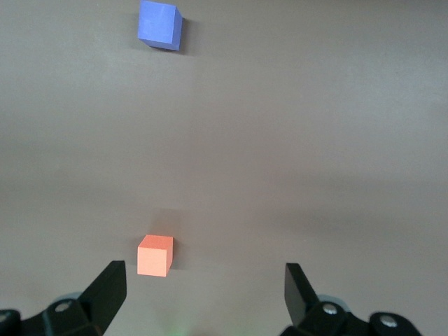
Q1. On screen, must the blue block at [161, 19] move down or up to reach the orange block at [155, 252]?
A1. down

Q2. is the orange block at [155, 252] too wide for a gripper opening of 40 mm? Reply YES or NO.
A2. YES

Q3. Which way must the orange block at [155, 252] move to be centred horizontally in the photo, right or left?
A3. right

